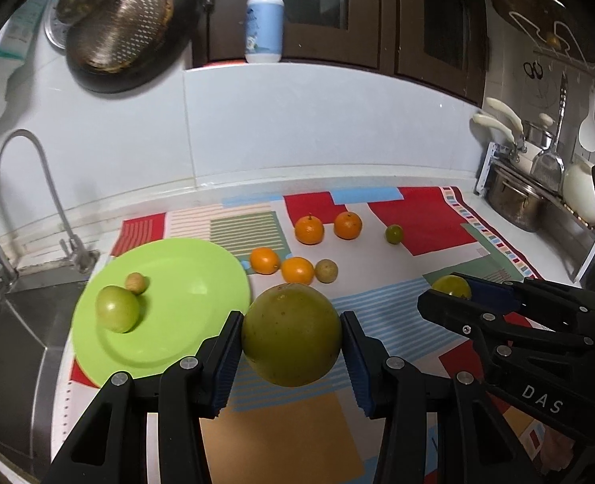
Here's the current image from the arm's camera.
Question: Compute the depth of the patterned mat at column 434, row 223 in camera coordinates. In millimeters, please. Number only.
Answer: 406

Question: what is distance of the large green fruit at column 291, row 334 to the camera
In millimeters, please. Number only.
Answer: 90

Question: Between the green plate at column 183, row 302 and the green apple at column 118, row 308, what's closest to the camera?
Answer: green apple

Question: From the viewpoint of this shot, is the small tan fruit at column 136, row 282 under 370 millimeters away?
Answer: yes

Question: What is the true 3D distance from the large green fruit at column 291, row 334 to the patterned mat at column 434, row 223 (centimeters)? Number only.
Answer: 41.4

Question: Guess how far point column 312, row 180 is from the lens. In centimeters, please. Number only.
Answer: 43.5

